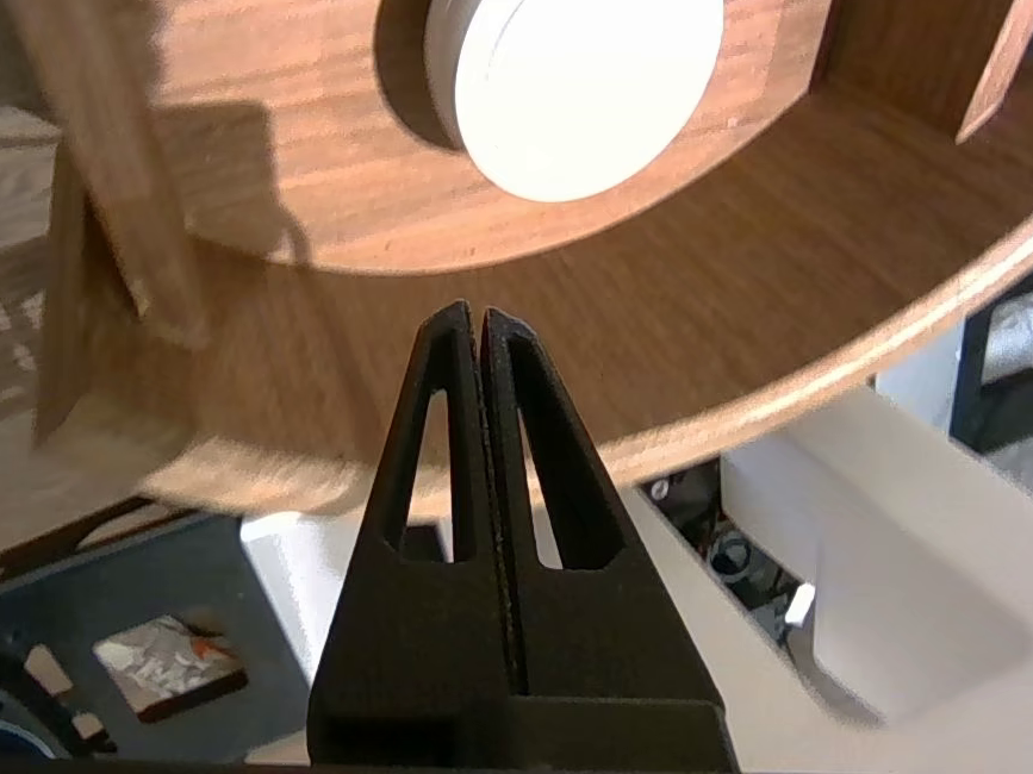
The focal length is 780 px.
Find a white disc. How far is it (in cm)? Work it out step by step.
Pixel: (585, 49)
Opposite edges: (424, 59), (716, 59)
Span in the image = 716 - 424 = 292 px
Physical span: about 8.3 cm
Distance from the camera = focal length * physical span / span in the image = 780 * 8.3 / 292 = 22.2 cm
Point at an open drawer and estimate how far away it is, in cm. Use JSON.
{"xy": [841, 361], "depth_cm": 24.8}
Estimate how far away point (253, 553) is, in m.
0.341
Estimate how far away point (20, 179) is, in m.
0.729
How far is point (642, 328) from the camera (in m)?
0.277
